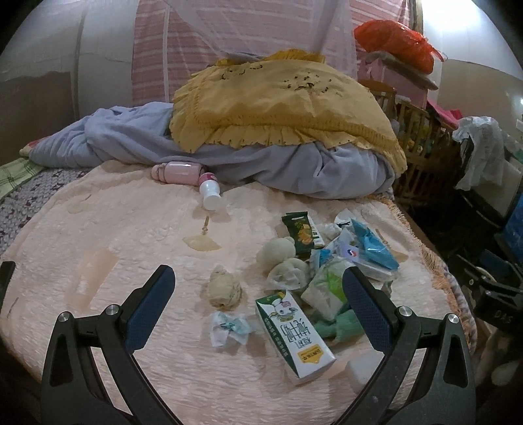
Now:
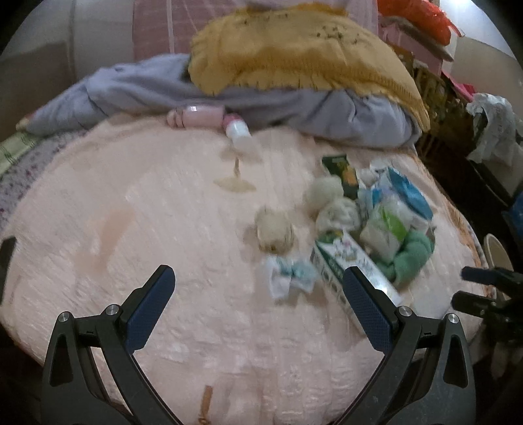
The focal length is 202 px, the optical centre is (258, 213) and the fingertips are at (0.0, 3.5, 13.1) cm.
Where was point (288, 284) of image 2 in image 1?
[226, 336]
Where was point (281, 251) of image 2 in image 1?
[229, 307]
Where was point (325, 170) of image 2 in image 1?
[286, 228]
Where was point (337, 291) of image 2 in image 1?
[273, 346]
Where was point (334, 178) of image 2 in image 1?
[286, 239]
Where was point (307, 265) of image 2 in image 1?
[243, 323]
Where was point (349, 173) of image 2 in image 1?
[304, 233]
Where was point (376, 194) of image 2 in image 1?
[325, 255]
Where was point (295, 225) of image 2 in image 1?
[247, 283]
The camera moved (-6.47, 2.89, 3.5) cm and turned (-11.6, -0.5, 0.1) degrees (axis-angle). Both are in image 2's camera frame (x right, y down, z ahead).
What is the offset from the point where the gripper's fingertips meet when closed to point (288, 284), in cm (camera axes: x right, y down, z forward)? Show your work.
Match in image 1: (226, 336)
Lens distortion: too large to triangulate
Depth by eye ≈ 19.0 cm
Right of the camera ≈ 2.9 cm
Down from the camera ≈ 7.0 cm
From the fingertips = (right, down, depth) − fingertips = (2.9, 7.0, 19.0) − (0.0, 3.5, 13.1) = (2.9, 3.5, 5.9) cm
Would closing now pinch that exact spot? no
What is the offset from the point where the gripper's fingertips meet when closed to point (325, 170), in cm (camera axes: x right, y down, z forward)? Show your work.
Match in image 1: (286, 228)
Lens distortion: too large to triangulate
Depth by eye ≈ 33.9 cm
Right of the camera ≈ 11.9 cm
Down from the camera ≈ -7.6 cm
From the fingertips = (right, down, depth) − fingertips = (11.9, -7.6, 33.9) − (0.0, 3.5, 13.1) = (11.9, -11.1, 20.8) cm
Would closing now pinch that exact spot? no
